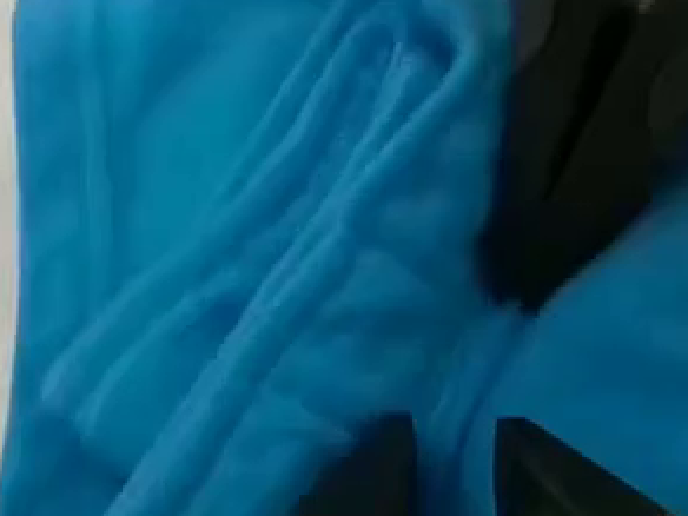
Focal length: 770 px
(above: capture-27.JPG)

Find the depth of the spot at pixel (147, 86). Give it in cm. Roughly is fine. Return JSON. {"answer_cm": 18}
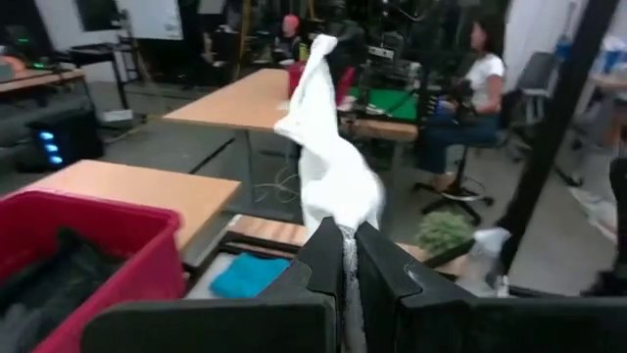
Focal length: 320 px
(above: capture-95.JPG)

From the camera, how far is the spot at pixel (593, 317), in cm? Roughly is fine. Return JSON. {"answer_cm": 4}
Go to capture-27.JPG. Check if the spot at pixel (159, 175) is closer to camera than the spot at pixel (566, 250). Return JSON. {"answer": false}
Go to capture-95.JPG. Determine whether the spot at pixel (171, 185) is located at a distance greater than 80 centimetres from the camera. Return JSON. {"answer": true}
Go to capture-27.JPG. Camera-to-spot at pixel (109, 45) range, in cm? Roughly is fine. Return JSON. {"answer_cm": 18}
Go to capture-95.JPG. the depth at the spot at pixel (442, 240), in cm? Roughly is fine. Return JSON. {"answer_cm": 77}
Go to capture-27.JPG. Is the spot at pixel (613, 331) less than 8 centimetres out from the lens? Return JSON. {"answer": false}
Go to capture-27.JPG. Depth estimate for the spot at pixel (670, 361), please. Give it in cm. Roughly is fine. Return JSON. {"answer_cm": 14}
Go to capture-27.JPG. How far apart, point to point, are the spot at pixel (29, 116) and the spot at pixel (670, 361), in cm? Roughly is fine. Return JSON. {"answer_cm": 15}
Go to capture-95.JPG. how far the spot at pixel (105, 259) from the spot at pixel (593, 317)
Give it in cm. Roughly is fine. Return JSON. {"answer_cm": 91}
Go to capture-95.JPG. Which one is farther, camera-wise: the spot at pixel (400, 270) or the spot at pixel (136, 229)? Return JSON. {"answer": "spot at pixel (136, 229)"}
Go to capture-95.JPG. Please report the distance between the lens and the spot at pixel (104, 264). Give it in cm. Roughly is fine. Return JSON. {"answer_cm": 74}
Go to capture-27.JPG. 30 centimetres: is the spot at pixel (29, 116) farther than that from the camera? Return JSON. {"answer": false}
